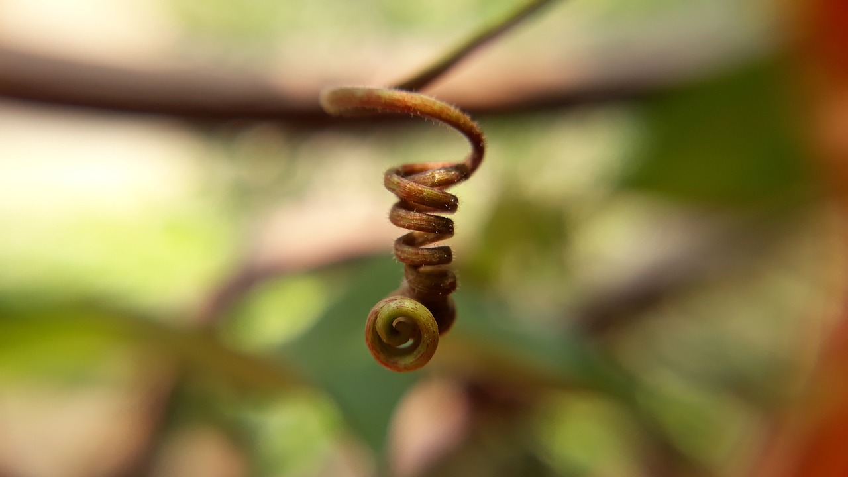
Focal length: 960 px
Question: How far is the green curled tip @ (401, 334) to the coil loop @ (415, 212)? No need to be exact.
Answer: Approx. 1 centimetre

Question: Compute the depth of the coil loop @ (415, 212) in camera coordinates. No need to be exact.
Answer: Approx. 7 centimetres

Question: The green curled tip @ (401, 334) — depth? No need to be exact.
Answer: Approx. 7 centimetres

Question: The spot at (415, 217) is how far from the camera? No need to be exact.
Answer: Approx. 7 centimetres

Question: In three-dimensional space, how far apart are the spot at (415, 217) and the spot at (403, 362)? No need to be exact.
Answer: Approx. 1 centimetre

